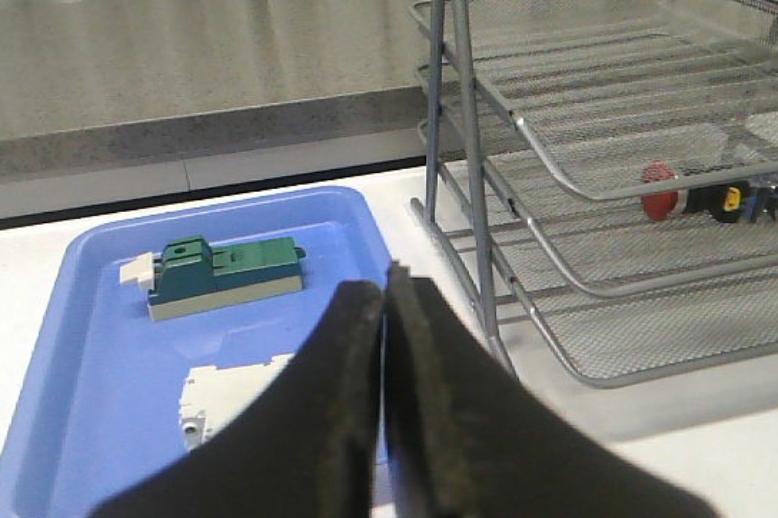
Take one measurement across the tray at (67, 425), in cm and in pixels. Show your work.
Actual size ≈ 33.5 cm
Edges: (0, 456), (316, 187)
Size in pixels = sqrt((316 - 0)^2 + (456 - 187)^2) = 415 px
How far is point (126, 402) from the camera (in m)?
0.475
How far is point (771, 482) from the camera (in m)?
0.386
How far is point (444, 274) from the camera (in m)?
0.587
